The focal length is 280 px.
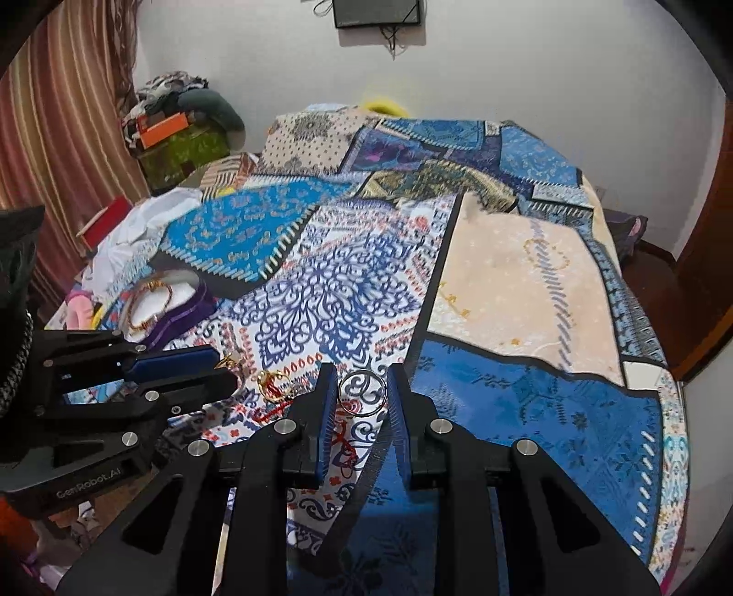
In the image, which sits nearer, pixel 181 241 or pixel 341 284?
pixel 341 284

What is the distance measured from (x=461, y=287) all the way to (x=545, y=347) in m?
0.076

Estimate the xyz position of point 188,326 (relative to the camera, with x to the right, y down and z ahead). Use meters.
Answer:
(-0.150, 0.021, 0.221)

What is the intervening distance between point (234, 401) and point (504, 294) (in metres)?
0.198

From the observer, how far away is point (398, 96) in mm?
1119

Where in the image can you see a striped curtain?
[60,138]

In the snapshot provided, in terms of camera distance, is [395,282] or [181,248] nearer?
[395,282]

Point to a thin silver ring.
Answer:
[363, 392]

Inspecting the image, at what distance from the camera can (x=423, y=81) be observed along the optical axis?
1.017 m

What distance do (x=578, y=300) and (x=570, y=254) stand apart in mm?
82

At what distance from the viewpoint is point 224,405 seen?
5.48 inches

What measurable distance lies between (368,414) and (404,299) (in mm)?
84

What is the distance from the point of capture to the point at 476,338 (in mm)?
161

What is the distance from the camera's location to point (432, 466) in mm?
66

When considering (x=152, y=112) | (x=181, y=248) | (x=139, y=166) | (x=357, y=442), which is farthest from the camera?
(x=139, y=166)

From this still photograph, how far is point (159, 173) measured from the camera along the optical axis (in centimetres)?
127.6

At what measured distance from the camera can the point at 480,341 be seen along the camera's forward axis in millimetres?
159

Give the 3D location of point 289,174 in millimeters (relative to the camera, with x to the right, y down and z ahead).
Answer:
(-146, -278, 554)

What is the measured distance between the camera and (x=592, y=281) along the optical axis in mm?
197
